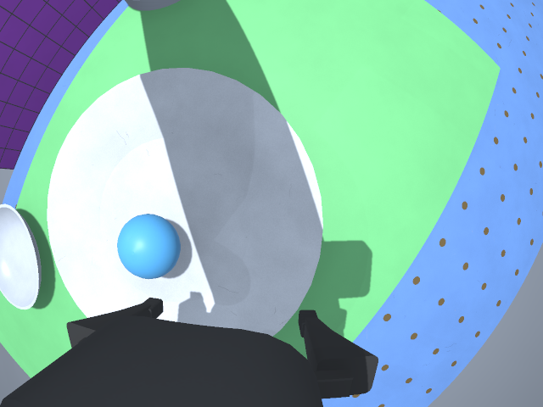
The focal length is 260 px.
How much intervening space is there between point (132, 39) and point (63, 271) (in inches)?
8.11

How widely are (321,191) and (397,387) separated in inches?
8.00

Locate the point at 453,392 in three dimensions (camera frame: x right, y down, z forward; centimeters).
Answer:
(94.6, 98.1, 89.2)

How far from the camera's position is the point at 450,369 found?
18.8cm

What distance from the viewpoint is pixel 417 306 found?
0.19 metres

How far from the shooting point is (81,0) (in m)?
0.33

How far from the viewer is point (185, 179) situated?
178mm

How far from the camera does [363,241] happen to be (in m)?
0.18

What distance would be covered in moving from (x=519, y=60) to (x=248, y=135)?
323 millimetres

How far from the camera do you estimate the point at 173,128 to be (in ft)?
0.57

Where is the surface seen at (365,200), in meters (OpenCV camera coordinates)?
(0.067, -0.002, 0.181)

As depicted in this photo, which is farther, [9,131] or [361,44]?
[9,131]

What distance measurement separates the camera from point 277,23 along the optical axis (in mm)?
177

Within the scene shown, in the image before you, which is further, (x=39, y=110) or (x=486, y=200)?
(x=39, y=110)

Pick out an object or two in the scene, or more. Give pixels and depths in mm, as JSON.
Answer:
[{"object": "ball", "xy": [148, 246], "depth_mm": 140}, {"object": "bowl", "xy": [18, 259], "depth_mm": 184}, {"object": "plate", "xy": [198, 183], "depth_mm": 178}]

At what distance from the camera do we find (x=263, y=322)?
165 mm

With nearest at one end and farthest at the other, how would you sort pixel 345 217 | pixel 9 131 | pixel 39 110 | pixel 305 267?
pixel 305 267 → pixel 345 217 → pixel 9 131 → pixel 39 110

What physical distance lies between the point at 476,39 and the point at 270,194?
266mm
